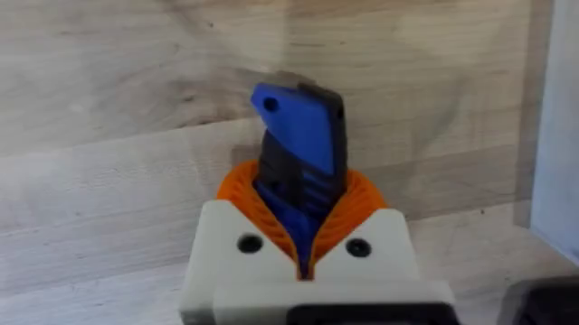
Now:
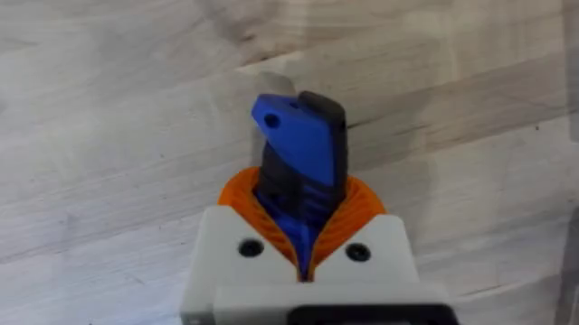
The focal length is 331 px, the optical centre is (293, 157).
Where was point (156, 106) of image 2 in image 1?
[73, 162]
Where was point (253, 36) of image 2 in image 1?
[192, 98]
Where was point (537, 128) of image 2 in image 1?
[483, 212]
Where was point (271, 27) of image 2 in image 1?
[214, 90]
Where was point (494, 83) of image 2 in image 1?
[445, 167]
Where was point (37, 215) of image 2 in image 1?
out of view
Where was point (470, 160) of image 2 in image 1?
[415, 237]
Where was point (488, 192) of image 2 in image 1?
[429, 268]
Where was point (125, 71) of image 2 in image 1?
[37, 121]
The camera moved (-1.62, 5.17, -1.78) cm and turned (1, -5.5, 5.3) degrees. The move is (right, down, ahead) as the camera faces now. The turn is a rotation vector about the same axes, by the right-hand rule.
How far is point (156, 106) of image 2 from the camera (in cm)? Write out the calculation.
Same point in image 1: (73, 162)
Lens distortion: small
Without the rotation = (73, 162) rotated by (-1, 5.5, -5.3) degrees = (118, 185)
Shift in y = 185 − 106 = 79 px
Pixels from centre = 185 − 157 = 28 px
Depth = (focal length × move down − pixels from centre × move ahead) / shift = (331 × 5.17 − 28 × (-1.78)) / 79 = (1711.27 − (-49.84)) / 79 = 1761.11 / 79 = 22.3 cm
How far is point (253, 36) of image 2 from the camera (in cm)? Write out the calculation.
Same point in image 1: (192, 98)
Lens distortion: small
Without the rotation = (192, 98) rotated by (-1, 5.5, -5.3) degrees = (221, 113)
Shift in y = 113 − 36 = 77 px
Pixels from centre = 113 − 157 = -44 px
Depth = (focal length × move down − pixels from centre × move ahead) / shift = (331 × 5.17 − (-44) × (-1.78)) / 77 = (1711.27 − 78.32) / 77 = 1632.95 / 77 = 21.2 cm
